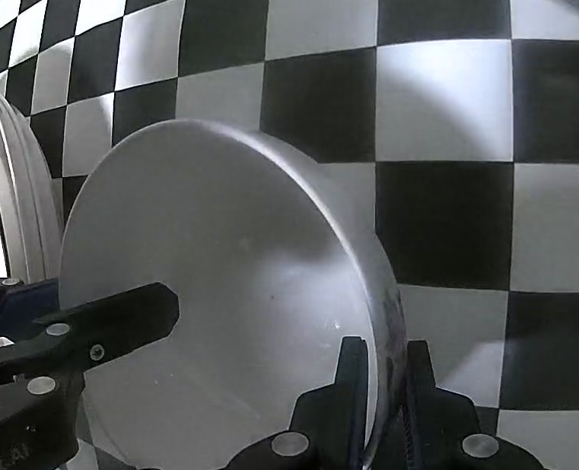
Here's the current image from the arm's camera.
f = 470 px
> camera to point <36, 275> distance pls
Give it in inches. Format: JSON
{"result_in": 7.1}
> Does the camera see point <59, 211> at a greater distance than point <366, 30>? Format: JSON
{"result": true}
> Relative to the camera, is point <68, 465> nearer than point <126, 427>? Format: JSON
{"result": false}
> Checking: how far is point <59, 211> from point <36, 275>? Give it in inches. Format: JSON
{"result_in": 2.5}
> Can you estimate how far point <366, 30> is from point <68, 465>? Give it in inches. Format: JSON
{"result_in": 12.3}
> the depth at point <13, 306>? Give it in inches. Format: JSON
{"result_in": 5.3}
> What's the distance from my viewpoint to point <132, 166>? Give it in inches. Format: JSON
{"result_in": 5.3}
